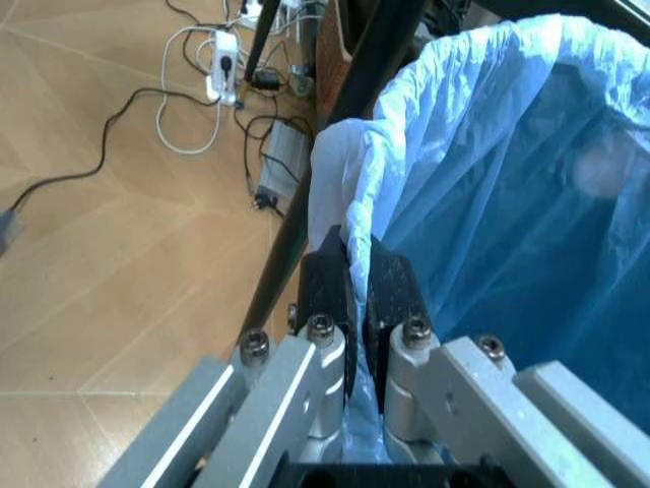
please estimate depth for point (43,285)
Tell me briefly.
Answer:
Somewhere near 27.6 inches.
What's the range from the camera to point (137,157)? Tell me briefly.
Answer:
Around 36.6 inches.
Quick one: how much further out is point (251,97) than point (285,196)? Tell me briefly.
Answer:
Roughly 7.8 inches.
